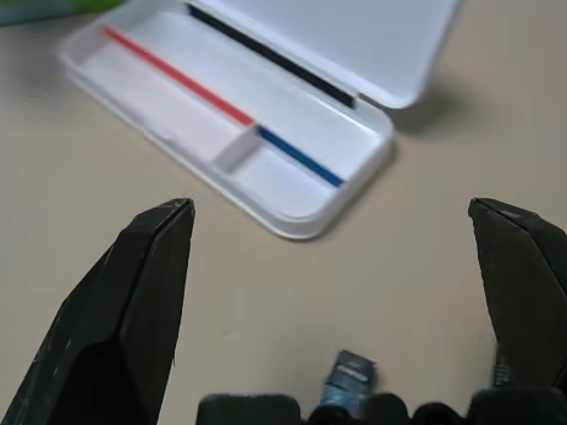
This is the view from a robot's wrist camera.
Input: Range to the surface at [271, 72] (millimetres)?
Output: 290 mm
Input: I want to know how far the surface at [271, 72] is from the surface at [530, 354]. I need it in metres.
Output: 0.235 m
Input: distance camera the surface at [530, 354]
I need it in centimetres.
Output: 9.0 cm
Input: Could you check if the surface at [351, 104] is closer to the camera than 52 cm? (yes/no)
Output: yes
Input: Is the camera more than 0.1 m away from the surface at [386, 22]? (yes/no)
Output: yes
